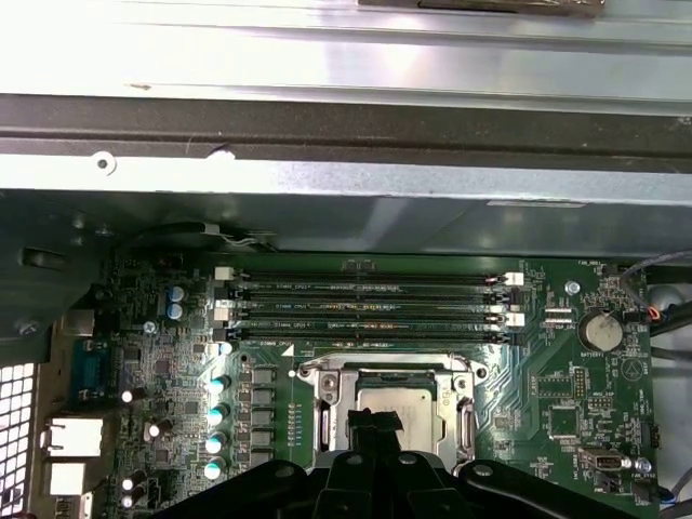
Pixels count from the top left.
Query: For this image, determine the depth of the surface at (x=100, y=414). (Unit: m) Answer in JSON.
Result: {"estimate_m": 0.196}
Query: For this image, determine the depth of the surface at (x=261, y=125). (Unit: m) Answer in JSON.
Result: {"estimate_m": 0.083}
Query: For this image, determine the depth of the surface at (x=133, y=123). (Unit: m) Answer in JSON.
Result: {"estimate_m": 0.083}
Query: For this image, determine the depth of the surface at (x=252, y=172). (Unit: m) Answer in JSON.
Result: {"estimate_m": 0.084}
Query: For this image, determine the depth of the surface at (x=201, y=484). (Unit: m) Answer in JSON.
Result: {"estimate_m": 0.218}
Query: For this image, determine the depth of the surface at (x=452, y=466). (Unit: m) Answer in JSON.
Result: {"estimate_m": 0.215}
